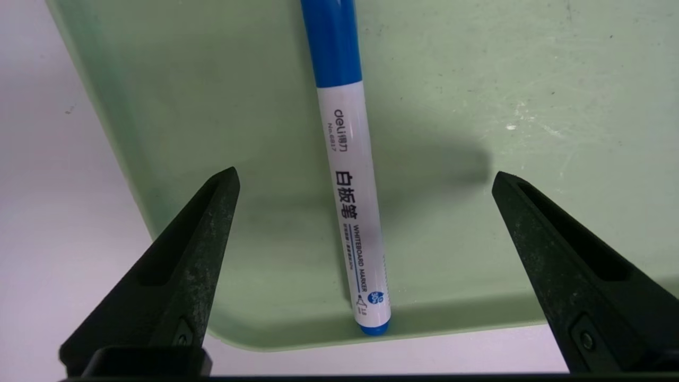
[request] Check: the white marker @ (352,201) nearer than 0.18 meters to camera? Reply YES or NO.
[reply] YES.
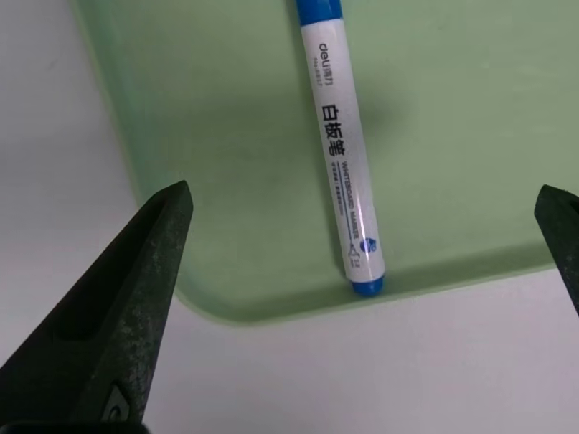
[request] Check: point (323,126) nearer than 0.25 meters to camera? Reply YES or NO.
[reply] YES.
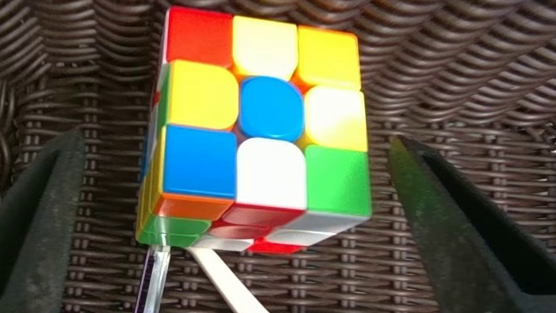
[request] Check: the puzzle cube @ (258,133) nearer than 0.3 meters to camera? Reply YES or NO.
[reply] YES.
